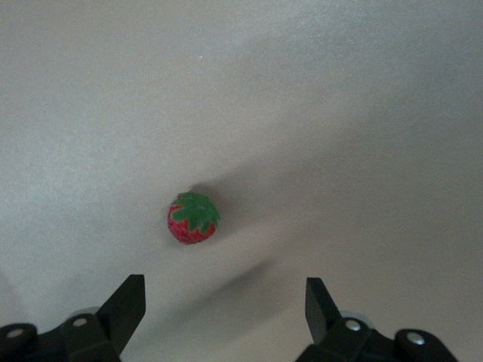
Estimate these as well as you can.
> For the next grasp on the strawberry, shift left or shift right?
left
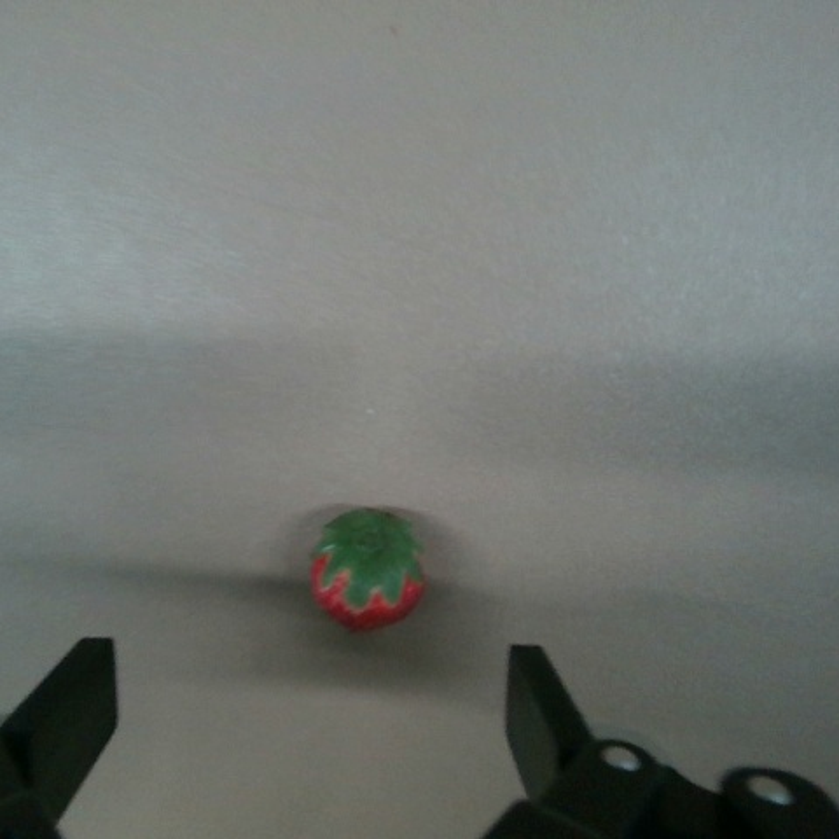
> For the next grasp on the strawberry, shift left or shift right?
right
